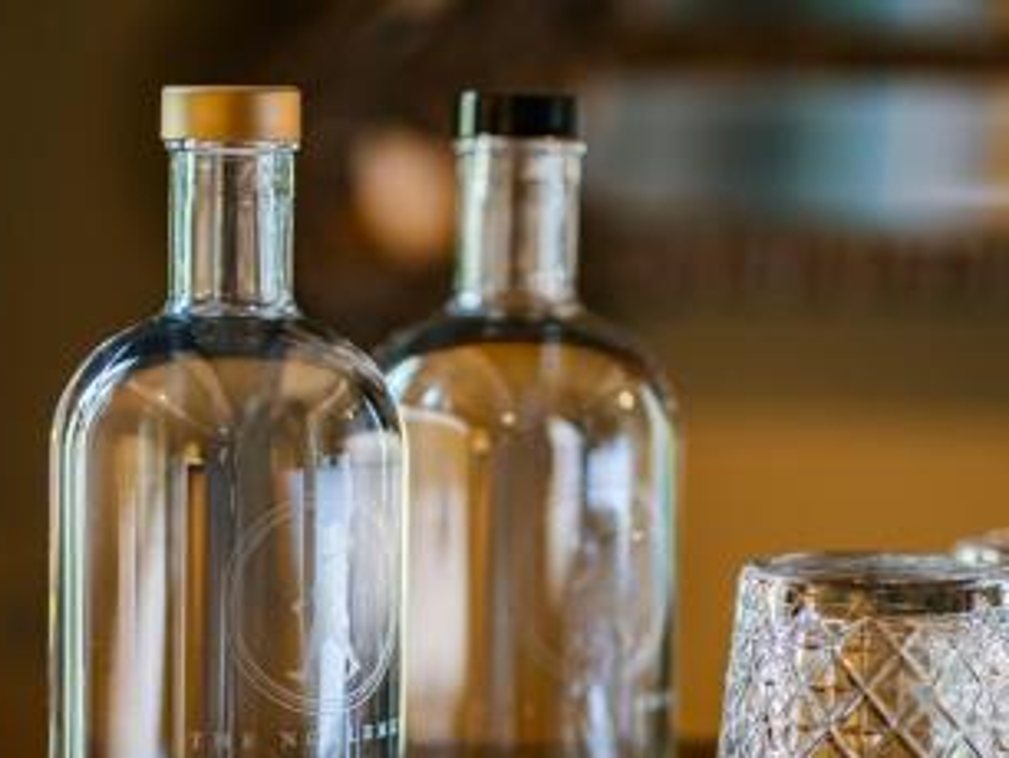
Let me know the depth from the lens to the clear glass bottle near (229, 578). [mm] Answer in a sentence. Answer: The camera sees the clear glass bottle near (229, 578) at a depth of 1183 mm.
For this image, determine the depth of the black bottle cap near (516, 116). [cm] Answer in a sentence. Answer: Along the camera's viewing axis, the black bottle cap near (516, 116) is 127.4 cm out.
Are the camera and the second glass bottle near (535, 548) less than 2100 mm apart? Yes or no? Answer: Yes.
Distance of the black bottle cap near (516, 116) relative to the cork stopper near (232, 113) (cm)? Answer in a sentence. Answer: The black bottle cap near (516, 116) lies at a distance from the cork stopper near (232, 113) of about 12.6 cm.
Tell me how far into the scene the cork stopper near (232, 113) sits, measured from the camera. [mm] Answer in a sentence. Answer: In camera coordinates, the cork stopper near (232, 113) has a depth of 1170 mm.
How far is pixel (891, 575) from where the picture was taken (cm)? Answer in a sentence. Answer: In this image, the depth of pixel (891, 575) is roughly 118.0 cm.
